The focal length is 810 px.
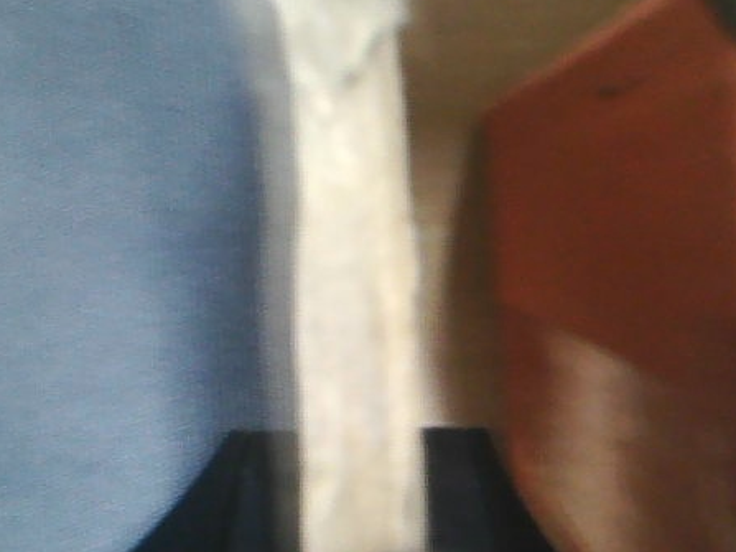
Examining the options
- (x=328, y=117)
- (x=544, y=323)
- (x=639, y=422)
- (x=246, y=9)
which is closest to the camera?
(x=328, y=117)

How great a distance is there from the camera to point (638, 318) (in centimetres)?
13.4

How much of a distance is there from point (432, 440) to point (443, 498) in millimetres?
14

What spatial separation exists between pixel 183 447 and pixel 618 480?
14.0 cm

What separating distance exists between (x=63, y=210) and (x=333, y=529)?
0.18 m

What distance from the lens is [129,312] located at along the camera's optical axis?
24.9 centimetres

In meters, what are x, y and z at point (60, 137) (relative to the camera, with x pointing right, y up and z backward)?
(-0.093, 0.042, -0.243)

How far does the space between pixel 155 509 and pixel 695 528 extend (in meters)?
0.17

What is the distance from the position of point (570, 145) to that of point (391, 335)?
75mm

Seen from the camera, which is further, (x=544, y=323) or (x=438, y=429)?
(x=544, y=323)

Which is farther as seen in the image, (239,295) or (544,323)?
(239,295)

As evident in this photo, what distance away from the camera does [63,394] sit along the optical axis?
25.1 cm

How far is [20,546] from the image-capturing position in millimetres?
249

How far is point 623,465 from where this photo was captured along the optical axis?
154 millimetres

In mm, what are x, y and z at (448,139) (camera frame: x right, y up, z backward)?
(23, 39, -234)

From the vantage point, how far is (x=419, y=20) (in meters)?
0.23

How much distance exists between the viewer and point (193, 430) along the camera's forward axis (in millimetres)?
251

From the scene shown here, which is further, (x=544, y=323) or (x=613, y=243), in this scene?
(x=544, y=323)

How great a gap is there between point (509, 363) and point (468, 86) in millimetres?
80

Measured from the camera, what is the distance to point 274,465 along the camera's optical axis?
0.354 feet

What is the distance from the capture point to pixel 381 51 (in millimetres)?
102

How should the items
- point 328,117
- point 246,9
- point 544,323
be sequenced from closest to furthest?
point 328,117
point 544,323
point 246,9

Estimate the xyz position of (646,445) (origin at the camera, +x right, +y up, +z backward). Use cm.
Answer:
(4.7, -2.9, -14.0)
